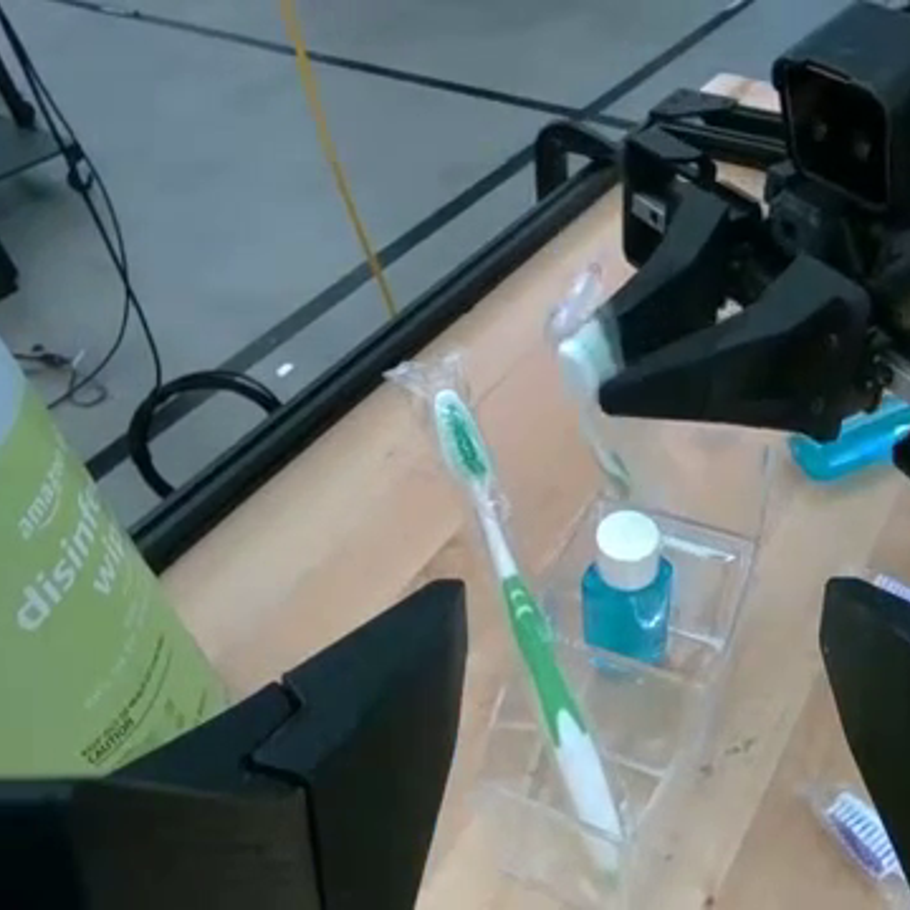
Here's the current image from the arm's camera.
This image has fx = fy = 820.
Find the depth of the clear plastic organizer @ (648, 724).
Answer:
around 0.34 metres
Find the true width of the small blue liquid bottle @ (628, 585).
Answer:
around 0.04 metres
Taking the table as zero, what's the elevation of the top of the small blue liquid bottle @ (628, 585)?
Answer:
around 0.08 metres
